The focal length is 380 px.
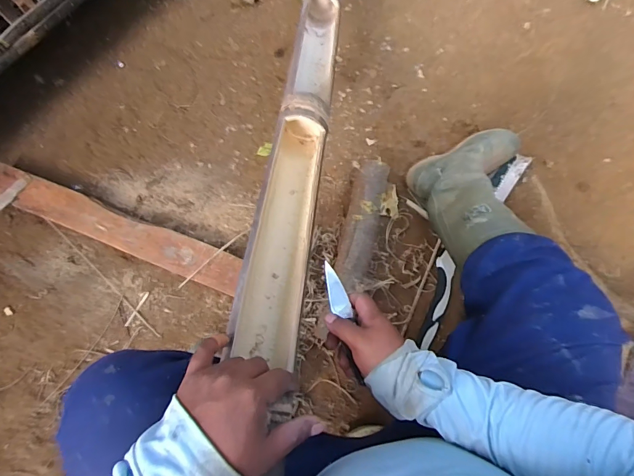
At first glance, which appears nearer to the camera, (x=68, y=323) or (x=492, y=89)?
(x=68, y=323)

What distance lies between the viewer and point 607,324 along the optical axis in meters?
0.509

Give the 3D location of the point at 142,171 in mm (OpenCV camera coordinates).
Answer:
(-437, -167, 938)

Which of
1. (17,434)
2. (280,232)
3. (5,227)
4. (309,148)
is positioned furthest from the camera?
(5,227)

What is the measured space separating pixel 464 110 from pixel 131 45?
924 mm

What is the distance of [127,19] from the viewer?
1.049m

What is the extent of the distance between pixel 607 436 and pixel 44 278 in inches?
39.36

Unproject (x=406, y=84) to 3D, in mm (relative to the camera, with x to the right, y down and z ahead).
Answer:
(234, -404, 1022)

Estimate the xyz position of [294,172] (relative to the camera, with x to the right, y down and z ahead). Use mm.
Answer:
(-38, -106, 622)

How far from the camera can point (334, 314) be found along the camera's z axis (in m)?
0.477

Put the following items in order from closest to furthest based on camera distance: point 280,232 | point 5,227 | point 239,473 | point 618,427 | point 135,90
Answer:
point 239,473 → point 618,427 → point 280,232 → point 5,227 → point 135,90

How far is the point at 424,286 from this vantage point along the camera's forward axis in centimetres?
89.1

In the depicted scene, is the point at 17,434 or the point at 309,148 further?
the point at 17,434

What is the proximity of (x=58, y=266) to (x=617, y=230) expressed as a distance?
4.479 feet

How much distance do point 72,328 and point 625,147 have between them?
1.441 metres

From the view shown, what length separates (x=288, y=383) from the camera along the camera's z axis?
1.148 ft

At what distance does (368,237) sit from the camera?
0.836 m

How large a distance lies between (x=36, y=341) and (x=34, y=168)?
0.425 meters

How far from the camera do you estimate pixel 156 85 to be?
39.50 inches

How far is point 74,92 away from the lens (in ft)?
3.241

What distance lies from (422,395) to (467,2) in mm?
1157

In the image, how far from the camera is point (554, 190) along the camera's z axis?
1.011m

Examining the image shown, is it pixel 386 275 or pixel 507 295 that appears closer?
pixel 507 295
